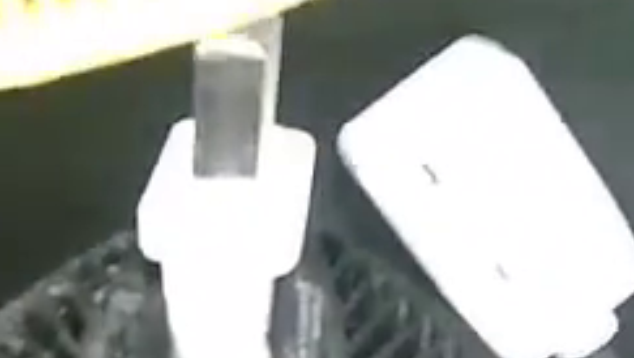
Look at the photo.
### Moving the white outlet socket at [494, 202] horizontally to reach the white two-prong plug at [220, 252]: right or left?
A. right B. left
B

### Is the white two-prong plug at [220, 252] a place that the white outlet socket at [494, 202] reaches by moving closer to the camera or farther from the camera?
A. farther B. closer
B

